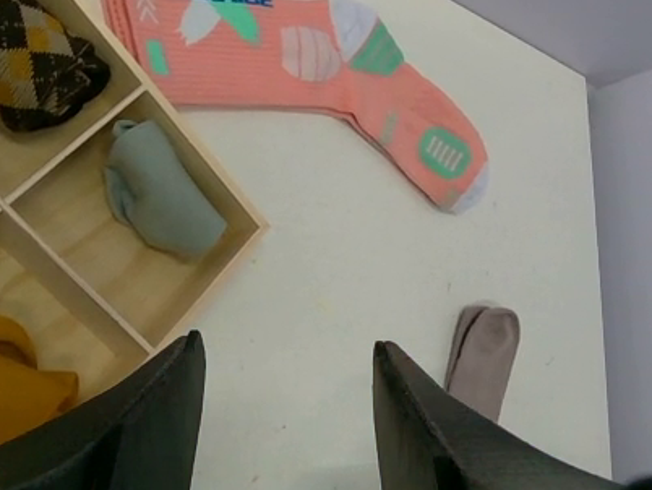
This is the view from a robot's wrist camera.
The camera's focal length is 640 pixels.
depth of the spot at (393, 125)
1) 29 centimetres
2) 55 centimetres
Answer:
2)
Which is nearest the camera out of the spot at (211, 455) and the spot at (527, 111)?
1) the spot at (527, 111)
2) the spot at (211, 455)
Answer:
2)
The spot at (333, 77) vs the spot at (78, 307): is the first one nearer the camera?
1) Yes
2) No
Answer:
2)
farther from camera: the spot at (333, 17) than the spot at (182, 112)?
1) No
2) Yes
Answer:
2)
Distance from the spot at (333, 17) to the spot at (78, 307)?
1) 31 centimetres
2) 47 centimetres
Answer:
1)
